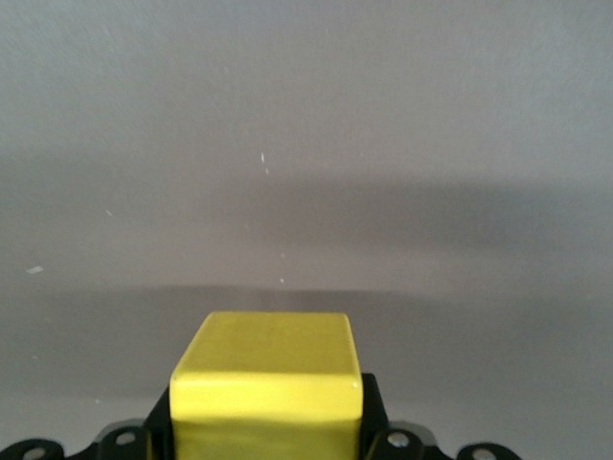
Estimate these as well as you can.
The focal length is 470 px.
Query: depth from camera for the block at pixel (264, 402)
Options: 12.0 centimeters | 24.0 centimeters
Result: 12.0 centimeters
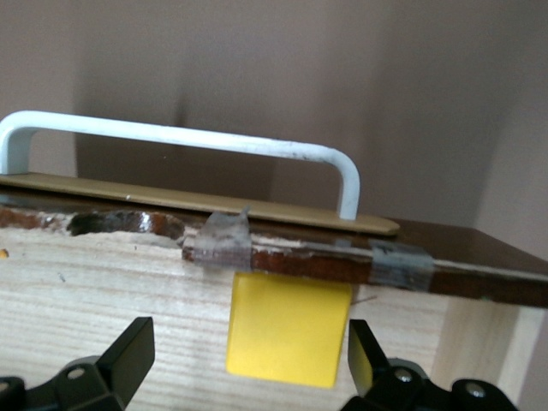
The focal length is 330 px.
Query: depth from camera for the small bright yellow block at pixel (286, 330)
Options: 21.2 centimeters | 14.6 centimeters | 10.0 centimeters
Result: 14.6 centimeters
